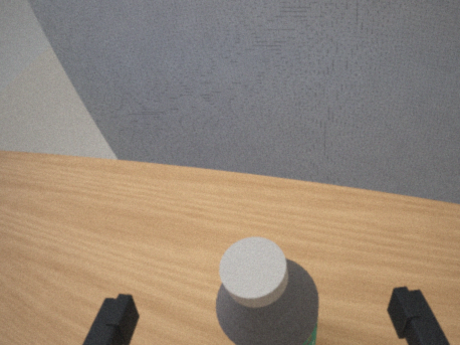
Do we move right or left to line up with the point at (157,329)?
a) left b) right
a
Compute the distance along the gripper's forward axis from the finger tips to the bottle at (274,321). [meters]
0.016 meters.
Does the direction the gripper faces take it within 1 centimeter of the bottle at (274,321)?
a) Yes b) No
b
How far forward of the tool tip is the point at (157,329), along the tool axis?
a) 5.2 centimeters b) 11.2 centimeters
b
